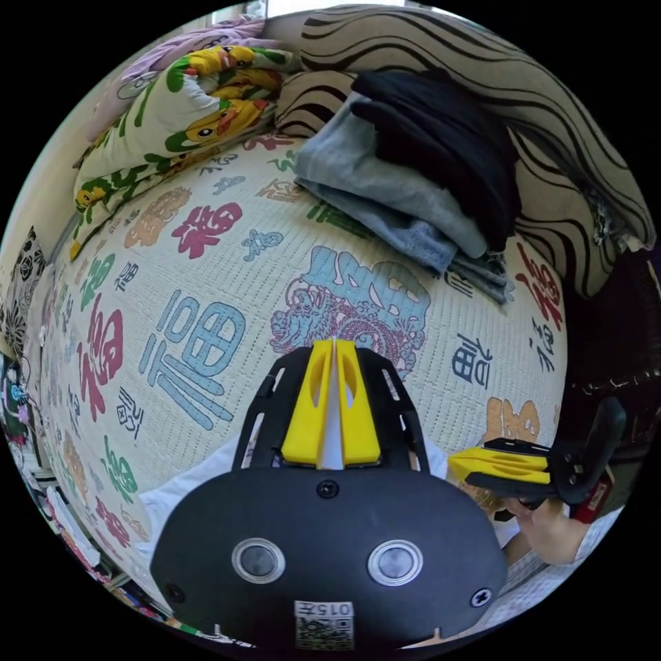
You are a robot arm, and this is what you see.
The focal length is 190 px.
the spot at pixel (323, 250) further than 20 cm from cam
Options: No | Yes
Yes
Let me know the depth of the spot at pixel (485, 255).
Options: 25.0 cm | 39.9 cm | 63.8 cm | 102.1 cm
25.0 cm
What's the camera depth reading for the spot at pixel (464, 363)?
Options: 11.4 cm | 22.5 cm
22.5 cm
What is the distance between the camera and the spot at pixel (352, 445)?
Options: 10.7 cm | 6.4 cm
6.4 cm
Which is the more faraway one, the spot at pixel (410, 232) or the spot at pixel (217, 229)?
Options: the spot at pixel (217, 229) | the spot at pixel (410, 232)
the spot at pixel (217, 229)
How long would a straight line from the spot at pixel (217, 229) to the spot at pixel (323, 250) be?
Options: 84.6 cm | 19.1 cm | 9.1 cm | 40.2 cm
19.1 cm
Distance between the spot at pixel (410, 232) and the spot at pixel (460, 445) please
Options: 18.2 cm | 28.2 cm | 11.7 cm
28.2 cm
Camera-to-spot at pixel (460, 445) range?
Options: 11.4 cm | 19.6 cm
19.6 cm
